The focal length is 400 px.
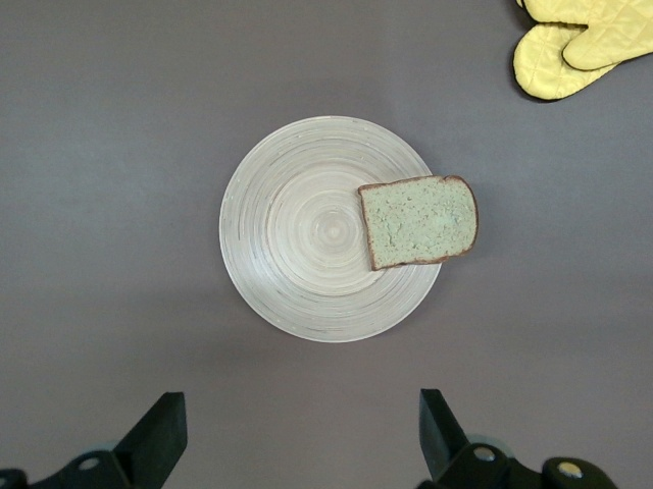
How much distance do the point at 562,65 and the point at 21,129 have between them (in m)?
0.755

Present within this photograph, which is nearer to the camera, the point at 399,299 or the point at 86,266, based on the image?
the point at 399,299

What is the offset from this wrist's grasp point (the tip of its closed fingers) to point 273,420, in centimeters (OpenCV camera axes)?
(-7.3, 19.4, 42.4)

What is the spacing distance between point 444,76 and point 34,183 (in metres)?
0.609

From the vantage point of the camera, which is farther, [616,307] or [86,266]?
[86,266]

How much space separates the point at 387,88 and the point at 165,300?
17.30 inches

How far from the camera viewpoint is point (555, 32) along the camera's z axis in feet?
1.650

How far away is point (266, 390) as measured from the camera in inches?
23.06

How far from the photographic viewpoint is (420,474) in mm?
580

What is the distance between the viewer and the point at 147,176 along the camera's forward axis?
1.867 feet

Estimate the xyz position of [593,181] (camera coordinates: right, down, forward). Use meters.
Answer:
(0.356, -0.091, 0.530)

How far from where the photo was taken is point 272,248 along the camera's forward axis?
552 mm

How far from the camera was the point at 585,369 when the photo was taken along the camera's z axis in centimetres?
55.2

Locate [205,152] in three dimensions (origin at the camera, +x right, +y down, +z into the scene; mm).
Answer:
(-177, -138, 563)

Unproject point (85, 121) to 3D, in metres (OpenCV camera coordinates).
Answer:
(-0.353, -0.184, 0.566)

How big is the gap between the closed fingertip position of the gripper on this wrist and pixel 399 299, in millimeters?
386

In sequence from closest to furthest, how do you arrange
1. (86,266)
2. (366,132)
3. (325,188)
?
(366,132) → (325,188) → (86,266)

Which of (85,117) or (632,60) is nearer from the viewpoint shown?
(632,60)

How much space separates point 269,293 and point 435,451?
17.32 inches

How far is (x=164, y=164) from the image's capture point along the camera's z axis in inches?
22.30

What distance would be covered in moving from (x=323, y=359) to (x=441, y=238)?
244mm

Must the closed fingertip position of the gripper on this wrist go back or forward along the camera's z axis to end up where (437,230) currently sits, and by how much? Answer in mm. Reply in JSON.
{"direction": "forward", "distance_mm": 329}

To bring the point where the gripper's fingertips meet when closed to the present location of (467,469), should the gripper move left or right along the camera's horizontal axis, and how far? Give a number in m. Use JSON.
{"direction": "right", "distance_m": 0.045}

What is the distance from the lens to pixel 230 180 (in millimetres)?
566

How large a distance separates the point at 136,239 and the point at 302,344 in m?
0.289

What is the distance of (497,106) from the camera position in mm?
531

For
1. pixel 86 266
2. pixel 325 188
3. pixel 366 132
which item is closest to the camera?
pixel 366 132
